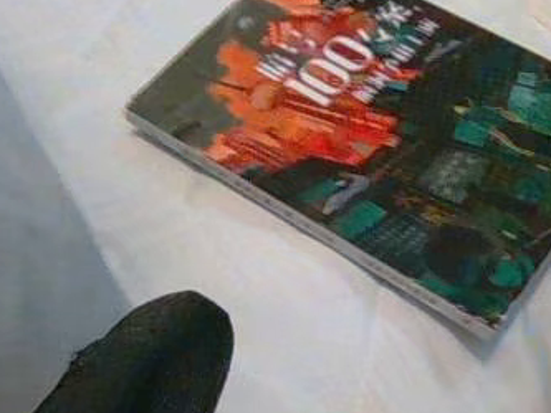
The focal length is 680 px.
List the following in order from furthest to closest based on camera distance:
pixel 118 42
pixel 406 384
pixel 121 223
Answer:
pixel 118 42
pixel 121 223
pixel 406 384

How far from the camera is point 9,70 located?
16.11 inches

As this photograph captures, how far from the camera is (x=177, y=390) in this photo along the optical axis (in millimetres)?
84

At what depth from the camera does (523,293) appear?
0.284 meters

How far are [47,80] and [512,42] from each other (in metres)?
0.247

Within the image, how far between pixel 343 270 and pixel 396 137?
67 millimetres

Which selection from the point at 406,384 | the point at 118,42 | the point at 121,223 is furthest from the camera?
the point at 118,42

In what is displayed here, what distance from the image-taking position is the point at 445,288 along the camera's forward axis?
10.53 inches

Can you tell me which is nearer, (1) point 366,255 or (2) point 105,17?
(1) point 366,255

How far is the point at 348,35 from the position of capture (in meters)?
0.349

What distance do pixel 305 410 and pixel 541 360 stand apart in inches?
4.11

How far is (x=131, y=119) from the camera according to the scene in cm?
35.2

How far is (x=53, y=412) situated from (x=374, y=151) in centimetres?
25.2

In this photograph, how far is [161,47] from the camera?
403 millimetres

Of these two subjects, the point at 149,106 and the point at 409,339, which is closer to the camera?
the point at 409,339

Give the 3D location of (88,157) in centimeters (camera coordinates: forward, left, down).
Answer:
(35.4, 8.9, -2.3)

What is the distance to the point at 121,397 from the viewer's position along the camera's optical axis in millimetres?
73

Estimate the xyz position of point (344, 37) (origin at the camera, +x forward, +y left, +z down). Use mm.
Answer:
(349, -36, -84)

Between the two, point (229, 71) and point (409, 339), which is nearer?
point (409, 339)

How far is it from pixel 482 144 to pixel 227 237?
0.122 meters

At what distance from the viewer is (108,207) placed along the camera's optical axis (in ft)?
1.087

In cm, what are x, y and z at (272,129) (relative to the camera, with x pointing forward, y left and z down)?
(32.4, 0.1, -3.5)

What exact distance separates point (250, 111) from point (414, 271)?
0.113 meters
